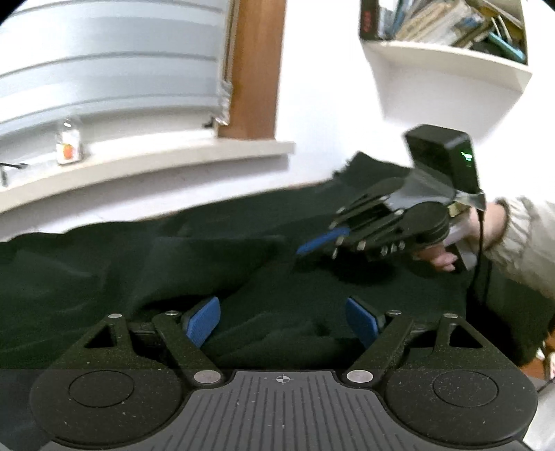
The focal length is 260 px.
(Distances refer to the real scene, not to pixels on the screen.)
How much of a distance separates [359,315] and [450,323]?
41 millimetres

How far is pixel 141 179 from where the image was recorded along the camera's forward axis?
0.363 meters

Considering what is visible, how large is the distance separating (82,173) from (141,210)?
134mm

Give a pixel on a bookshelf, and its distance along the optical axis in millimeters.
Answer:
(450,65), 557 millimeters

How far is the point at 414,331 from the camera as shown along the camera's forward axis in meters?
0.079

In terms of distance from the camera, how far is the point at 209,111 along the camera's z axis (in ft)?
1.566

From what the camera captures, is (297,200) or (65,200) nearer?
(65,200)

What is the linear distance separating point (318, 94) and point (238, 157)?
313mm

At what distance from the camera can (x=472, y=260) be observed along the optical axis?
22.5cm

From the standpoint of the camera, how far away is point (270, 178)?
574mm

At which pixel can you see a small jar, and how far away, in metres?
(69, 147), 0.256 metres

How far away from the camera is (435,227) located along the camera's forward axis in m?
0.181

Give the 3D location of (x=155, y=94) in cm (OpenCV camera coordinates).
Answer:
(-22.5, -24.6, 36.7)

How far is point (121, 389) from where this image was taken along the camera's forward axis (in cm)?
4.8

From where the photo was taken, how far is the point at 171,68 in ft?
1.204

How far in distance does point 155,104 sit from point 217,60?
0.529ft

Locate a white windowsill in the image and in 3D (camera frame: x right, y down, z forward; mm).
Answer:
[156, 163], at (-183, -103, 334)

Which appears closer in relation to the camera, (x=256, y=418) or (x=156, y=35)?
(x=256, y=418)

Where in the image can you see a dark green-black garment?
(139, 263)

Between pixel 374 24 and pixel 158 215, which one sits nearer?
pixel 158 215

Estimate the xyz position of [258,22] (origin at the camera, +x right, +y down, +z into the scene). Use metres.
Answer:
(-0.048, -0.404, 0.368)
